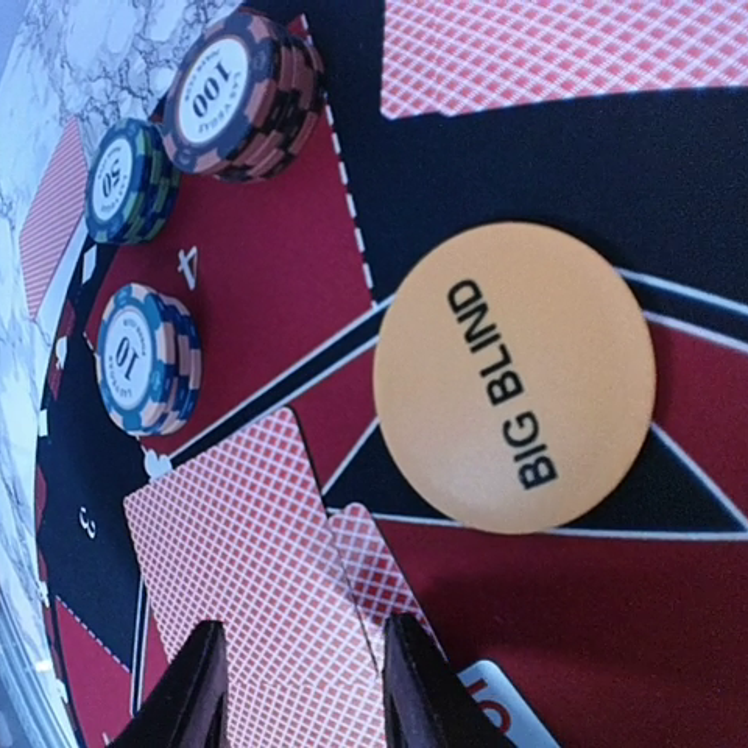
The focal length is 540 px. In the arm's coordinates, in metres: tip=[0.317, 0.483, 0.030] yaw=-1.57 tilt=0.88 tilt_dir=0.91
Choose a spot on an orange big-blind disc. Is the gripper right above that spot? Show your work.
Orange big-blind disc: pixel (516, 373)
Going straight down, the gripper lands at: (353, 619)
Error right in the picture ~ 0.036 m
Error up in the picture ~ 0.050 m
Picture right, in the arm's axes = (cos(yaw), sin(yaw)) = (cos(-1.57), sin(-1.57)) = (0.001, -1.000)
Picture up, in the arm's axes = (-sin(yaw), cos(yaw)) = (1.000, 0.001)
Move = error right * picture right + error up * picture up = 0.036 * (0.001, -1.000) + 0.050 * (1.000, 0.001) = (0.050, -0.036) m
Target = tip + move = (0.317, 0.483) + (0.050, -0.036) = (0.367, 0.447) m
Distance to move = sqrt(0.050**2 + (-0.036)**2) = 0.062 m
Lined up (within 0.02 m)? 0.062 >= 0.02, so no
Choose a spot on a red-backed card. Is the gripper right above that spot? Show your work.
Red-backed card: pixel (231, 533)
Going straight down, the gripper lands at: (353, 619)
Error right in the picture ~ -0.039 m
Error up in the picture ~ 0.012 m
Picture right, in the arm's axes = (cos(yaw), sin(yaw)) = (cos(-1.57), sin(-1.57)) = (0.001, -1.000)
Picture up, in the arm's axes = (-sin(yaw), cos(yaw)) = (1.000, 0.001)
Move = error right * picture right + error up * picture up = -0.039 * (0.001, -1.000) + 0.012 * (1.000, 0.001) = (0.012, 0.039) m
Target = tip + move = (0.317, 0.483) + (0.012, 0.039) = (0.329, 0.522) m
Distance to move = sqrt(0.012**2 + 0.039**2) = 0.041 m
Lined up (within 0.02 m)? 0.041 >= 0.02, so no
